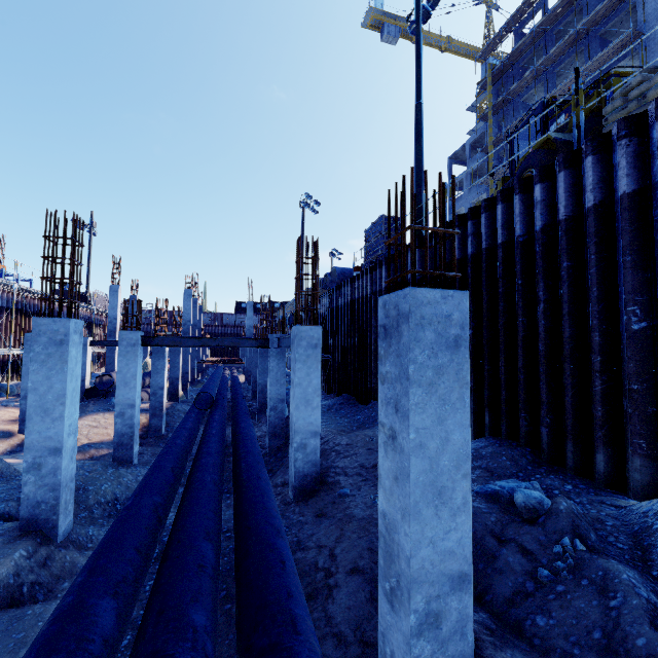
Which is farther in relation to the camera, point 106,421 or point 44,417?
point 106,421

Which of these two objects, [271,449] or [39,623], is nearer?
[39,623]

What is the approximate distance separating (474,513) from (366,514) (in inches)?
75.3

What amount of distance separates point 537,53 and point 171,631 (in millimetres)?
51663

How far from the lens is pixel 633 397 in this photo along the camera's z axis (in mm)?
4992

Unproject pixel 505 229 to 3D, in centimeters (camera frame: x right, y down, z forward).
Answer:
(403, -227, 752)

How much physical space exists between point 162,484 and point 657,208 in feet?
29.0

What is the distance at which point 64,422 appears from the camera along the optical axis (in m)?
6.21

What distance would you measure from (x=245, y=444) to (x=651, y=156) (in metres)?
9.14

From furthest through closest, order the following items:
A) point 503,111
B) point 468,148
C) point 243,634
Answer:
point 468,148, point 503,111, point 243,634

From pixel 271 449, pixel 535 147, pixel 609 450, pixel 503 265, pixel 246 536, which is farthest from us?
pixel 271 449

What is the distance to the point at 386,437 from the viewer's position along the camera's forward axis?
3143mm

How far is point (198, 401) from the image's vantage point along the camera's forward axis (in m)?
13.1

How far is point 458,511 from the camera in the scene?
2.83 meters

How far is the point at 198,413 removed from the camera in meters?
11.7

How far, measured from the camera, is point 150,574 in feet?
20.1

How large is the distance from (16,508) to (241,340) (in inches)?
281

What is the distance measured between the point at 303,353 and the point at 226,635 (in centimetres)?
485

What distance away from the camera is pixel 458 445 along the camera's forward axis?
2.87 meters

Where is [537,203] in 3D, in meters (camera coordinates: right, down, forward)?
(4.23, -2.56, 6.68)

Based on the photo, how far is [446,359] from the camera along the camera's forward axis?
2.88 metres

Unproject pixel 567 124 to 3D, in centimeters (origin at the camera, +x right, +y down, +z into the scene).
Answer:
(675, -579, 933)

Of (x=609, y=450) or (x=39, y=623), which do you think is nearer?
(x=39, y=623)
